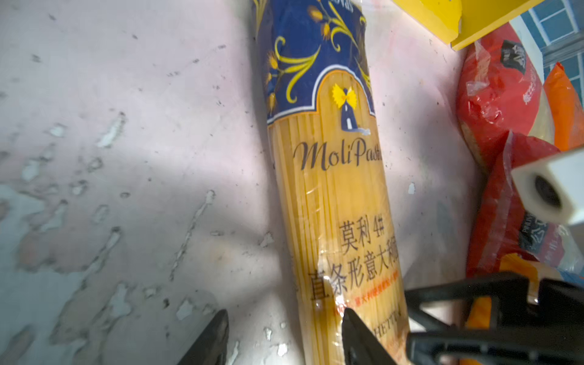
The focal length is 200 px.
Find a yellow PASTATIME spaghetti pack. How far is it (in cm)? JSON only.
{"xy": [315, 70], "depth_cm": 9.7}
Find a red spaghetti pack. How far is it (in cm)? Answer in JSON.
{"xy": [502, 100], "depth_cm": 20.3}
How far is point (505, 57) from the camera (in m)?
0.218
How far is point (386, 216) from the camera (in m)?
0.109
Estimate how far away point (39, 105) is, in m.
0.074
